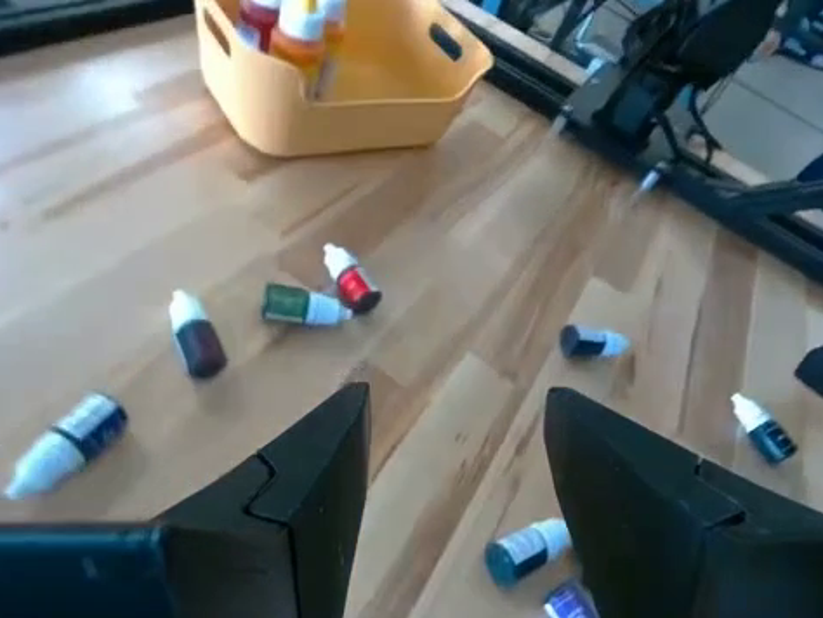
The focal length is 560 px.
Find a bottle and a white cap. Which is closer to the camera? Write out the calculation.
Bottle: at (79, 436), depth ≈ 22.2 cm
White cap: at (750, 414), depth ≈ 37.8 cm
Compare the depths: 22.2 < 37.8
Closer to the camera: bottle
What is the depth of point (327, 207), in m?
0.387
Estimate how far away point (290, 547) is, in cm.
5.6
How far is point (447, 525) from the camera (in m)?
0.268
